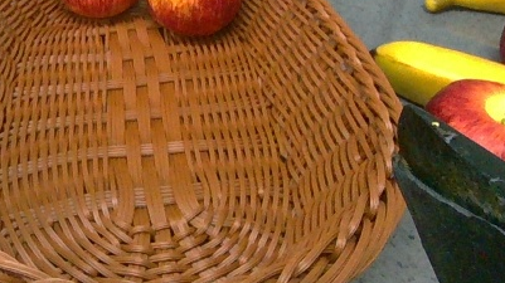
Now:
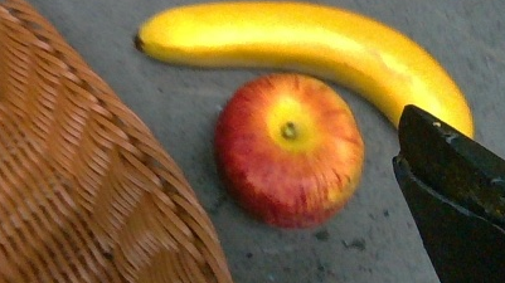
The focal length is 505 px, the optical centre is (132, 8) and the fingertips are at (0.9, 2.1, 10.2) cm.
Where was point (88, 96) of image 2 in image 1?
[332, 31]
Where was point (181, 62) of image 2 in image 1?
[406, 79]
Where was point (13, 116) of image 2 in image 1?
[246, 54]
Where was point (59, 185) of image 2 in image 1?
[262, 104]
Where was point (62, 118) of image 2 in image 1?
[296, 48]
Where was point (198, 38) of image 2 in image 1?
[430, 63]
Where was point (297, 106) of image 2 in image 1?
out of view
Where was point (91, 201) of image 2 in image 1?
[286, 116]
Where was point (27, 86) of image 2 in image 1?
[273, 29]
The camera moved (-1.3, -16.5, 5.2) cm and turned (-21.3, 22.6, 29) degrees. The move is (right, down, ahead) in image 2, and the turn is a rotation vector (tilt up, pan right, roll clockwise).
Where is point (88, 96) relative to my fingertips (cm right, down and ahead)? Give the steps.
Same point in image 1: (332, 31)
Lens distortion: small
Corrected for the turn = (332, 31) rotated by (21.3, -22.6, -29) degrees = (74, -205)
Parallax in y = -205 − 96 = -301 px
Pixels from centre = -205 − 8 = -213 px
Depth = (focal length × move down − pixels from centre × move ahead) / parallax = (505 × (-16.5) − (-213) × 5.2) / (-301) = (-8332.5 − (-1107.6)) / (-301) = -7224.9 / (-301) = 24.0 cm
Right of the camera = (x − centre x) × depth / focal length = (88 − 132) × 24.0 / 505 = -2.1 cm
Down from the camera = (y − centre y) × depth / focal length = (96 − 8) × 24.0 / 505 = 4.2 cm
Offset = (right, down, depth) − fingertips = (-2.1, 4.2, 24.0) − (0.9, 2.1, 10.2) = (-3.0, 2.1, 13.8) cm
Between the fingers? no
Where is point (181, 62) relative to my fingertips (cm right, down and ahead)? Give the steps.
Same point in image 1: (406, 79)
Lens distortion: small
Corrected for the turn = (406, 79) rotated by (21.3, -22.6, -29) degrees = (152, -190)
Parallax in y = -190 − 62 = -252 px
Pixels from centre = -190 − 8 = -198 px
Depth = (focal length × move down − pixels from centre × move ahead) / parallax = (505 × (-16.5) − (-198) × 5.2) / (-252) = (-8332.5 − (-1029.6)) / (-252) = -7302.9 / (-252) = 29.0 cm
Right of the camera = (x − centre x) × depth / focal length = (181 − 132) × 29.0 / 505 = 2.8 cm
Down from the camera = (y − centre y) × depth / focal length = (62 − 8) × 29.0 / 505 = 3.1 cm
Offset = (right, down, depth) − fingertips = (2.8, 3.1, 29.0) − (0.9, 2.1, 10.2) = (1.9, 1.0, 18.8) cm
Between the fingers? no
